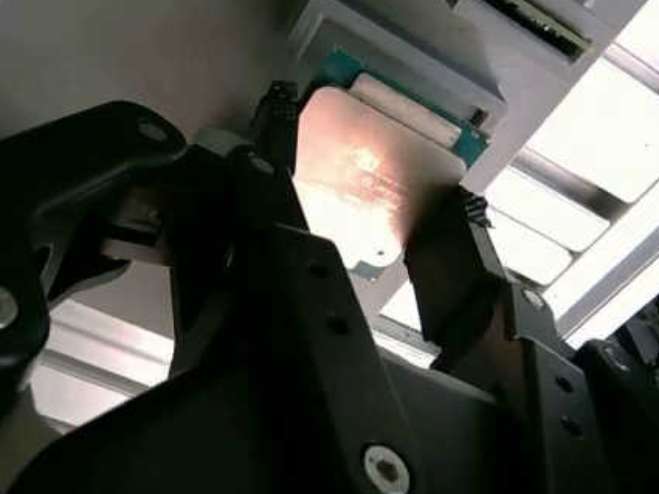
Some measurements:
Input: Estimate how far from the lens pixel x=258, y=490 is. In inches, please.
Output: Approximately 2.6 in.
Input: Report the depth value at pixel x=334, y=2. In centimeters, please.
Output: Approximately 13.9 cm.
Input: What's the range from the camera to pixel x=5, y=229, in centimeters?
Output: Approximately 7.4 cm.
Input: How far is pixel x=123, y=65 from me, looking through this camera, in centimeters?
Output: Approximately 16.0 cm.
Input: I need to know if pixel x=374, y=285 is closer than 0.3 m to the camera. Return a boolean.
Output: True
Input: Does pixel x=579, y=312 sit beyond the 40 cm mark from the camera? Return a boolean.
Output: False
